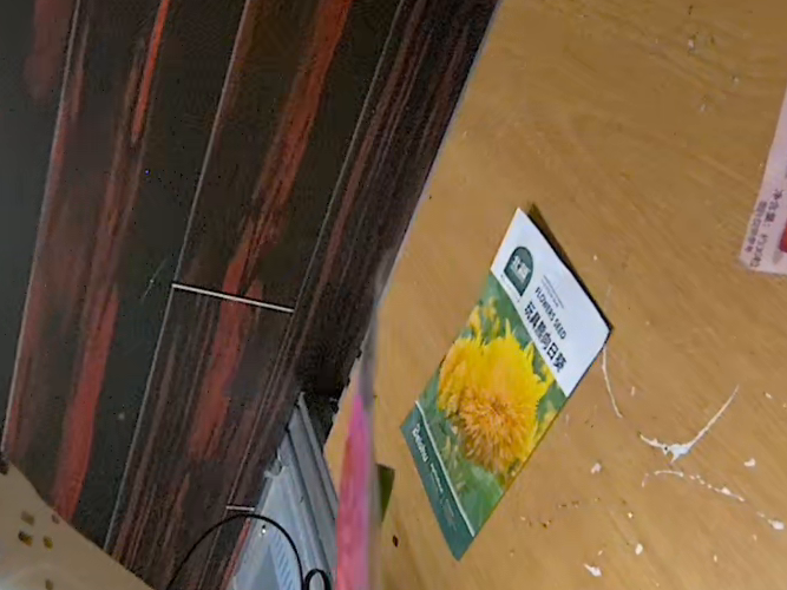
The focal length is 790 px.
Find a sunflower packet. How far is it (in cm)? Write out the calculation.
Pixel: (536, 334)
Edge pixels: (435, 513), (567, 265)
Size in the image = √((567 − 435)² + (513 − 265)²) = 281 px
Actual size ≈ 17.1 cm
Depth = focal length × actual size ÷ size in the image = 790 × 17.1 ÷ 281 = 48.1 cm
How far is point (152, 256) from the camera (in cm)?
66.7
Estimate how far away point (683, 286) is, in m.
0.36
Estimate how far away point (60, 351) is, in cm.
69.0
